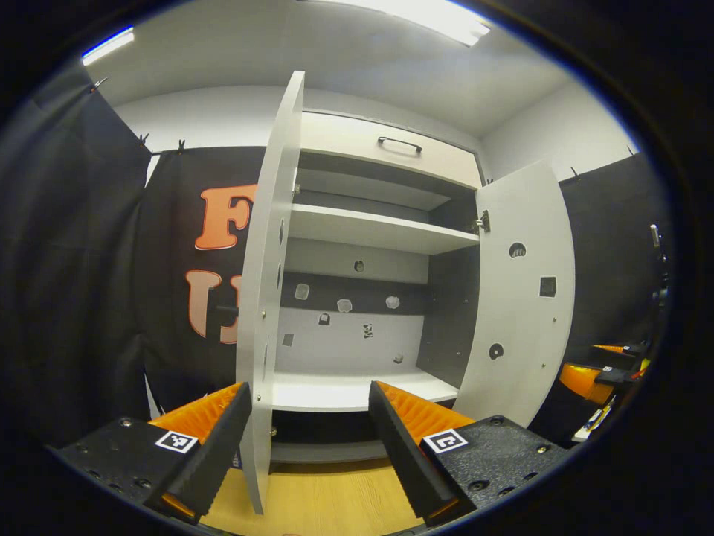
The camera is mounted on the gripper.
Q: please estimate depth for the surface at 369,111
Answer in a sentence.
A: The camera is 1354mm from the surface at 369,111.
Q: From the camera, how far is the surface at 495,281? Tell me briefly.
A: 475mm from the camera.
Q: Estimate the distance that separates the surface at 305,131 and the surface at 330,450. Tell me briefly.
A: roughly 891mm
